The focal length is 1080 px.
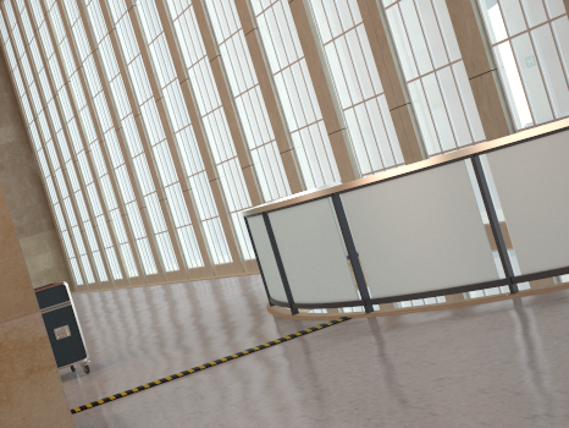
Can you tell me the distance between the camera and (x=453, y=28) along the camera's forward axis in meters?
21.9

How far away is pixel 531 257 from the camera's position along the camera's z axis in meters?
12.6

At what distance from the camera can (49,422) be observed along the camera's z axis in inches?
421

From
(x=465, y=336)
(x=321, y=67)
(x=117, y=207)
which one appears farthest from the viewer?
(x=117, y=207)

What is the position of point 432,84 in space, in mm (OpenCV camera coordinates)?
(3074, -2699, 23364)

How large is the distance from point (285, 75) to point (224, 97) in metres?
4.49

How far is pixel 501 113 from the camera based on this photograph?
21.3m

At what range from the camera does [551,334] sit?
32.6 ft

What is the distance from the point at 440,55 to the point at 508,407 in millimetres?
15811

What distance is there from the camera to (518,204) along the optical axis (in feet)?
41.1

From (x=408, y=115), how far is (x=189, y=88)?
13644 mm

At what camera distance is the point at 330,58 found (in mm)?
27115

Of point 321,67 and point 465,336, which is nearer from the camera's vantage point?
point 465,336

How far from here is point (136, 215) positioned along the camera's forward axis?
4752 centimetres

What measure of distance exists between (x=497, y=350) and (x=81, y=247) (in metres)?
51.9

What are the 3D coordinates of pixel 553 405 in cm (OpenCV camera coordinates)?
(180, 129, 753)

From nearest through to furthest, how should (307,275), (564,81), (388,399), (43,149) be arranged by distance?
1. (388,399)
2. (307,275)
3. (564,81)
4. (43,149)

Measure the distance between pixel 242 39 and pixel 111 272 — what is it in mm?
25638

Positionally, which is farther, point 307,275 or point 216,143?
point 216,143

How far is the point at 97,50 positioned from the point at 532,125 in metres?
28.2

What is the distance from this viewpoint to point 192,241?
41.2 metres

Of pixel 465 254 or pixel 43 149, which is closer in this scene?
pixel 465 254

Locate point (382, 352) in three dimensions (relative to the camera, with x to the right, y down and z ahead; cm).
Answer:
(101, 144, 1140)
